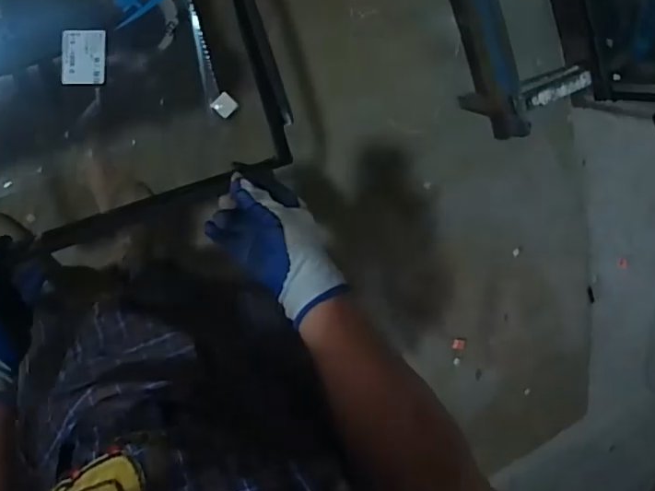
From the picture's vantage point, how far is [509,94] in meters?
1.234

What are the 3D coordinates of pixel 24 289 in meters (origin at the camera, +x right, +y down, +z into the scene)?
(-0.297, 0.046, 0.504)

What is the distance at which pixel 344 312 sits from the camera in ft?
1.687

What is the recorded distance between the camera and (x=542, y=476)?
2.128 metres

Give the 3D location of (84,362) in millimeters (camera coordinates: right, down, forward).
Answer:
(-236, 119, 516)

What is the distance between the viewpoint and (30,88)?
959mm

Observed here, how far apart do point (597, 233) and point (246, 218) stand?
5.553ft

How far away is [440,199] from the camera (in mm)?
1479

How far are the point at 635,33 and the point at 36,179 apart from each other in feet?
5.424

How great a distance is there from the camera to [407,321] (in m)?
1.528

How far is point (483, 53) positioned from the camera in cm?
125.6

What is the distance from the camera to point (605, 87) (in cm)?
131.8

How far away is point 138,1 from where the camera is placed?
1.551 ft

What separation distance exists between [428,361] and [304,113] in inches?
30.29

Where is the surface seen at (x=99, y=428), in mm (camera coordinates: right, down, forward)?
(-180, 153, 421)
